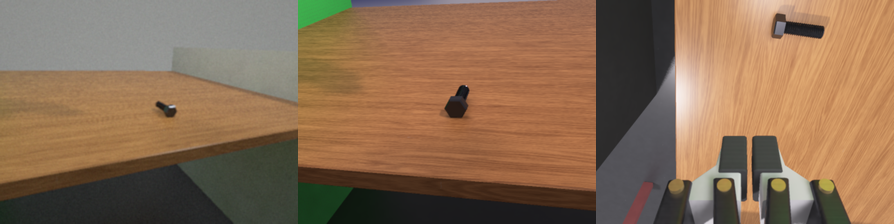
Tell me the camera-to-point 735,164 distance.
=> 7.5 cm
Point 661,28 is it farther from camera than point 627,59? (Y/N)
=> Y
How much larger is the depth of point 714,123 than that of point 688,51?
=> 7.8 cm
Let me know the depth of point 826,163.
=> 49.8 cm
